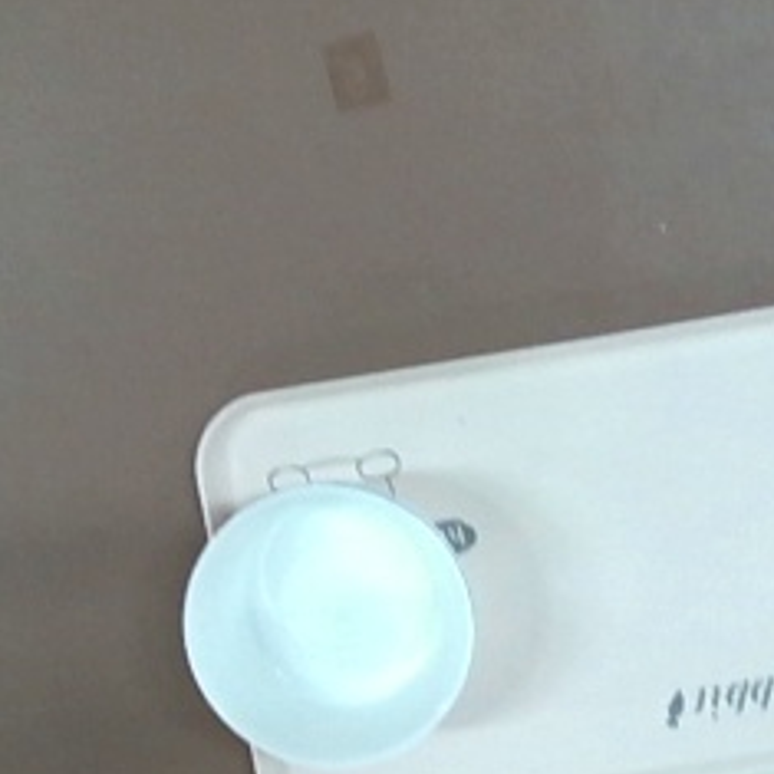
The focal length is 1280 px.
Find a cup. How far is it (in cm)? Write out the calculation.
Location: (331, 610)
Edge pixels: (186, 625), (472, 625)
Size in pixels = 472 - 186 = 286 px
Real size: about 12.1 cm
Depth = focal length * real size / size in pixels = 1280 * 12.1 / 286 = 54.2 cm
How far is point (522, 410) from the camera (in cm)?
56.4
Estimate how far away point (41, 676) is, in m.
0.59
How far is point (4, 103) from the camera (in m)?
0.55
